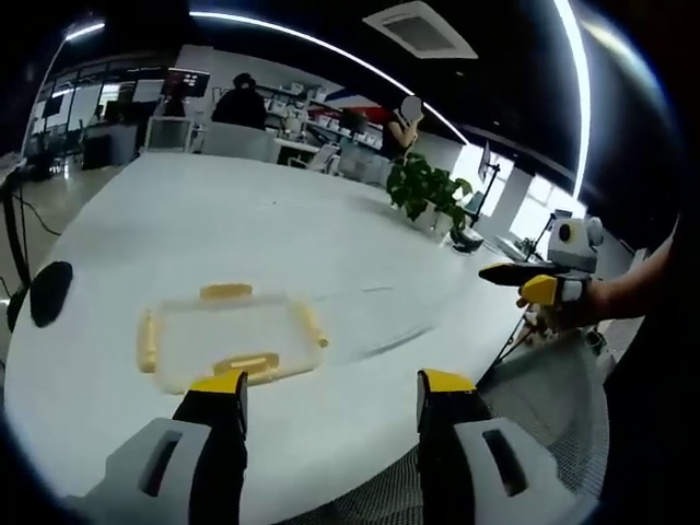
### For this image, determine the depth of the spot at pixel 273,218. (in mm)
approx. 503 mm

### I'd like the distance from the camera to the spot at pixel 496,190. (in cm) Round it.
approx. 458 cm

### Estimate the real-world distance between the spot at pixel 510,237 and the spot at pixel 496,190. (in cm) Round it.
approx. 121 cm

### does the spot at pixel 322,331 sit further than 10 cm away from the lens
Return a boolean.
true

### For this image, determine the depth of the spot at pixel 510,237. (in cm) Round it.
approx. 437 cm

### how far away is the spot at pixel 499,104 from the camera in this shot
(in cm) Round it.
approx. 258 cm

